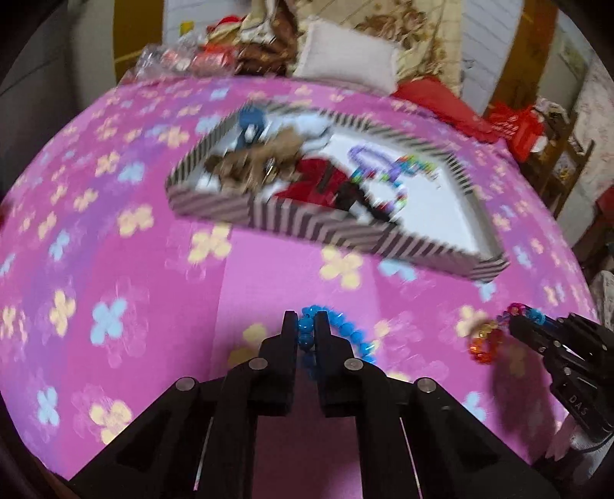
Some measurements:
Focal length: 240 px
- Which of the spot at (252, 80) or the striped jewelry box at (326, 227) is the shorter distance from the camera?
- the striped jewelry box at (326, 227)
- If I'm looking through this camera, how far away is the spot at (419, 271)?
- around 7.8 inches
